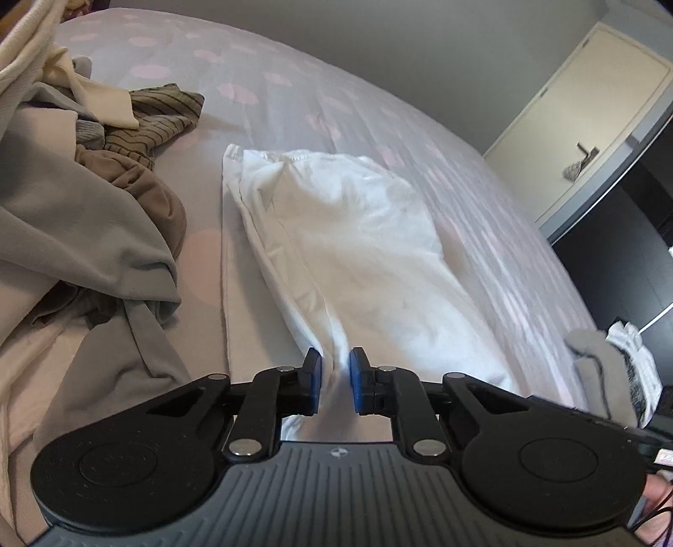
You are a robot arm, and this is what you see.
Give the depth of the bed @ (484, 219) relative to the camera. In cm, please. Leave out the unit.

63.5

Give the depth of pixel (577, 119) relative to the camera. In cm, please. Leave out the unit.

135.6

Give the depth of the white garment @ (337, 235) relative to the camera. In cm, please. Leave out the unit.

28.6

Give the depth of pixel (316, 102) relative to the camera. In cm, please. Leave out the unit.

52.4

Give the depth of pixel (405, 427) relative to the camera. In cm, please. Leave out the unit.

7.0

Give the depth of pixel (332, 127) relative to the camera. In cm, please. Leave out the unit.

48.4

